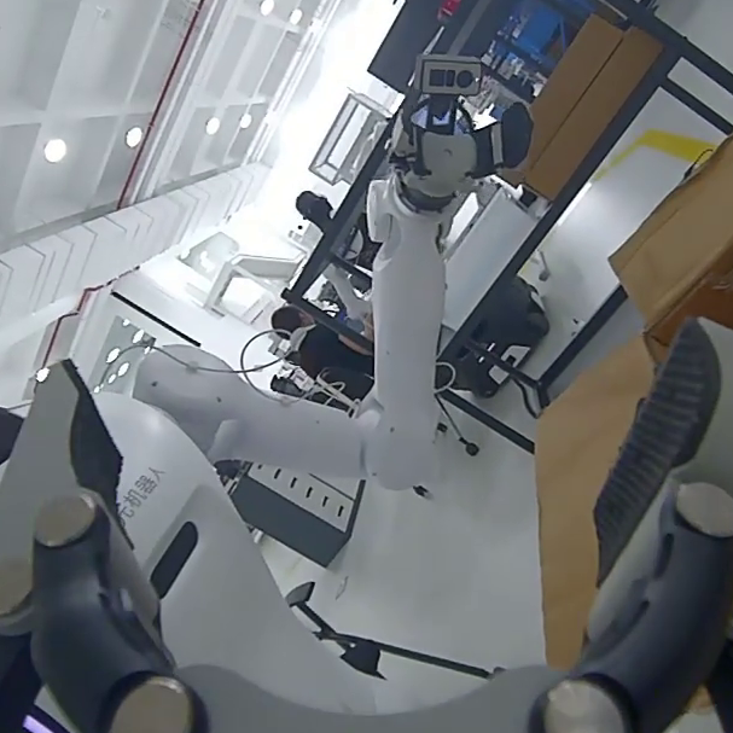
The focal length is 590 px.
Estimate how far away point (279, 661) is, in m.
0.479
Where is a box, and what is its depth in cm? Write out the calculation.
Position in the image: (603, 64)
Edge pixels: (547, 82), (609, 124)
Apparent size = √((609 − 547)² + (124 − 82)²) = 75 px
Physical size ≈ 12.9 cm
Depth = focal length × physical size / apparent size = 590 × 12.9 / 75 = 101.5 cm
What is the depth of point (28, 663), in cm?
7.4
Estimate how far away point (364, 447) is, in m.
0.724
